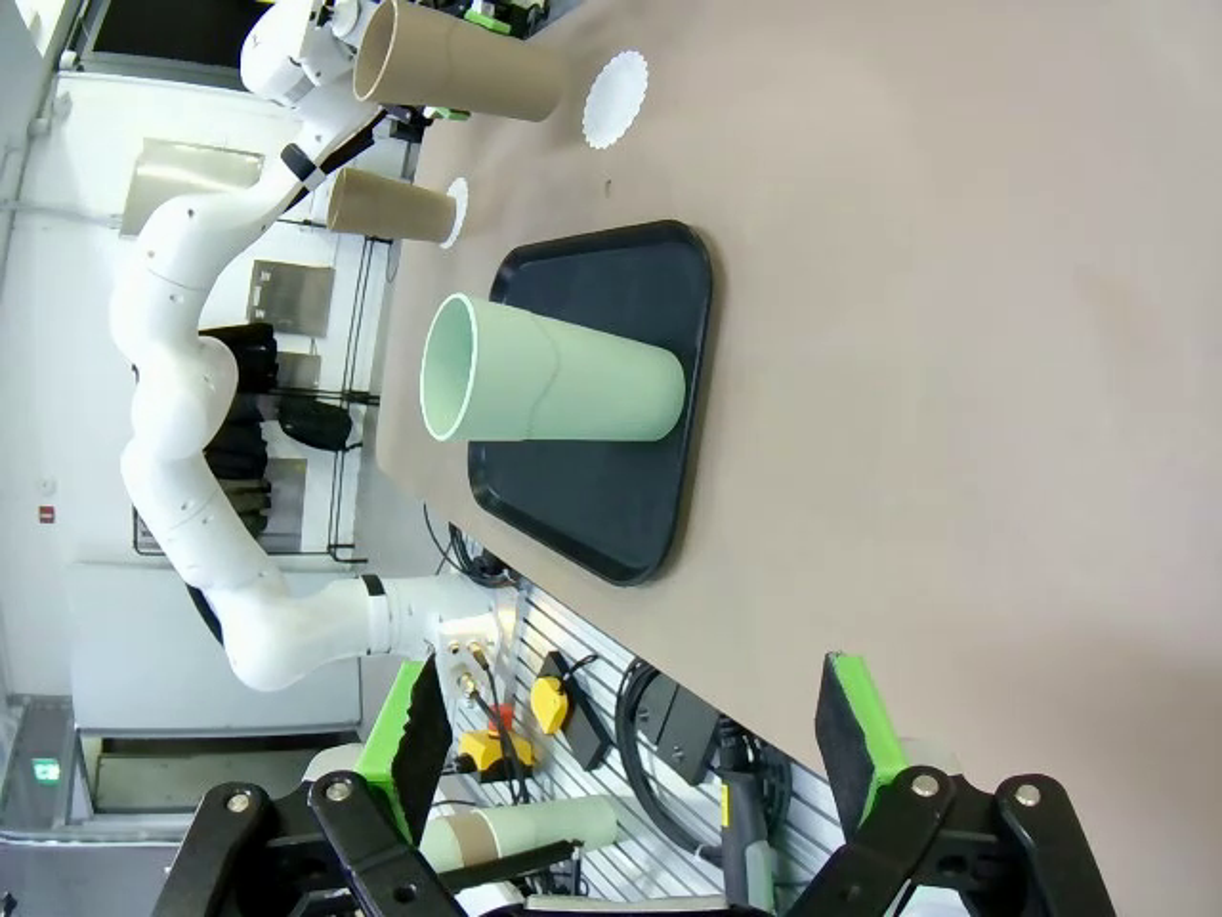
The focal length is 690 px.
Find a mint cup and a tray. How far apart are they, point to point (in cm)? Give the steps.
Mint cup: at (510, 373), depth ≈ 37.7 cm
Tray: at (600, 501), depth ≈ 54.5 cm
Offset across the image ≈ 8.9 cm
Depth offset = 54.5 - 37.7 = 16.8 cm
Straight-line distance = √(offset across the image² + depth offset²) = √(8.9² + 16.8²) = 19.0 cm
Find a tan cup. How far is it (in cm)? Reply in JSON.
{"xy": [422, 56], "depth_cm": 43.3}
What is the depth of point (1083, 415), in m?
0.249
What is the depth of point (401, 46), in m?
0.417
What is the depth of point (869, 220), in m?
0.343
